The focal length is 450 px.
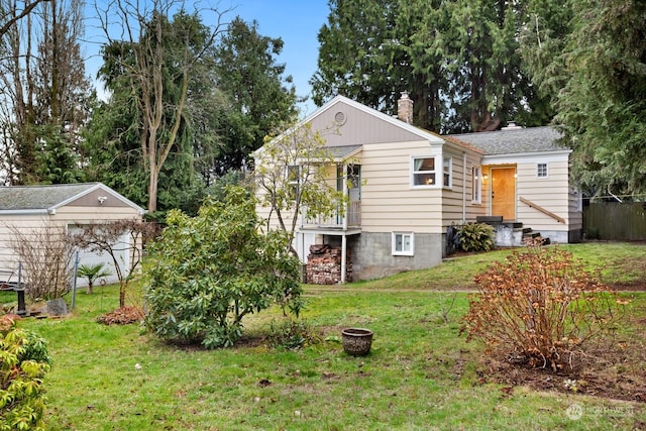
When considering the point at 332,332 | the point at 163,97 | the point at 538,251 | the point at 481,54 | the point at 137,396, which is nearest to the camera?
the point at 137,396

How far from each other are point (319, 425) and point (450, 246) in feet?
38.1

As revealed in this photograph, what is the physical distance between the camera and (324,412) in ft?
14.4

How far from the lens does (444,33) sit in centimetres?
2672

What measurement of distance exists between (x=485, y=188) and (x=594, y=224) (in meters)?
5.69

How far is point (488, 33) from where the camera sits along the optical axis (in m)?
26.4

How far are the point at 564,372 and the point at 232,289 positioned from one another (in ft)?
14.4

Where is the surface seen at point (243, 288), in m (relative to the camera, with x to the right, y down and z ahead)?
(-1.17, 1.07, 6.65)

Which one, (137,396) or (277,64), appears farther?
(277,64)

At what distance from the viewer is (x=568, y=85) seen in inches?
387

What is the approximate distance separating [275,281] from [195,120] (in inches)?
733

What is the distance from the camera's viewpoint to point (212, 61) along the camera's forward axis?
24266 mm

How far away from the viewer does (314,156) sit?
12.9 meters

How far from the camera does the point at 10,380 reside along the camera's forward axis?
11.5ft

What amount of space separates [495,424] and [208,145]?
73.3 feet

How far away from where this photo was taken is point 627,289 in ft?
30.4

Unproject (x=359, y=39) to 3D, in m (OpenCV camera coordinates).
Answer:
(2.44, -11.64, 29.86)

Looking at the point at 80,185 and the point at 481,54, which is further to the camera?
the point at 481,54

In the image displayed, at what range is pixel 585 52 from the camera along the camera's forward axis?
22.8 ft

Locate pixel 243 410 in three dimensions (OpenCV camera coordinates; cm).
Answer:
(-79, 195, 451)

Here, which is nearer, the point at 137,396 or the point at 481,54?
the point at 137,396

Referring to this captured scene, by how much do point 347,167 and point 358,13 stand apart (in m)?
18.6

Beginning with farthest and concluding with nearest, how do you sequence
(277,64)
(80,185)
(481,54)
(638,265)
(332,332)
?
(277,64)
(481,54)
(80,185)
(638,265)
(332,332)
